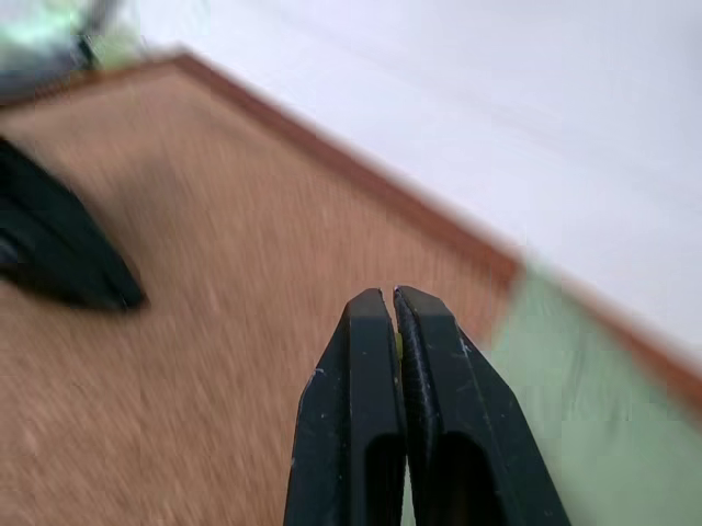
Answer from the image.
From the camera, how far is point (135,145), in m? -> It's about 0.213 metres away.
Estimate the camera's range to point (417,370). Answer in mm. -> The camera is 70 millimetres from point (417,370).
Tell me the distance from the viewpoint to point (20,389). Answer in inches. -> Approximately 4.8 inches.
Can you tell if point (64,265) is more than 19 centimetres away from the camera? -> no
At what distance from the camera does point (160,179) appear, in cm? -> It's roughly 19.3 centimetres from the lens.
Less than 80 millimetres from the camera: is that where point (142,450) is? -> no
